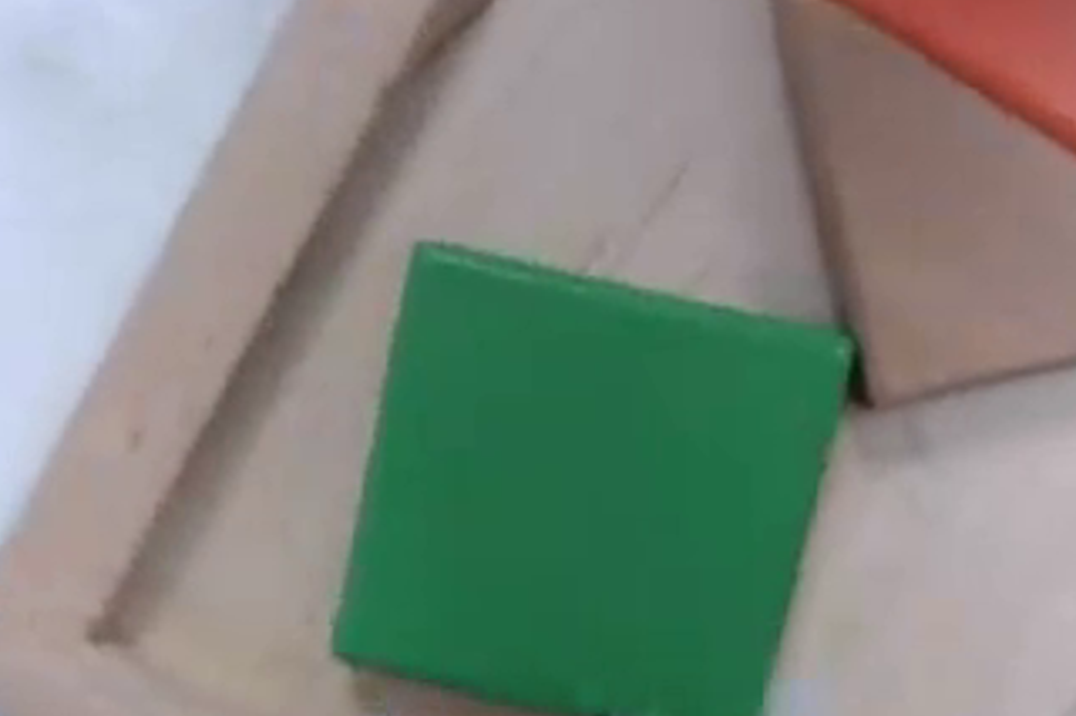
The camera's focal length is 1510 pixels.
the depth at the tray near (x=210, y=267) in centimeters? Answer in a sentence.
That's 12.5 cm.
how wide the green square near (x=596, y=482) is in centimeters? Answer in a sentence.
My estimate is 3.6 cm.
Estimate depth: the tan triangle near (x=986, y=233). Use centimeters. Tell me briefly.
Roughly 11.8 cm.
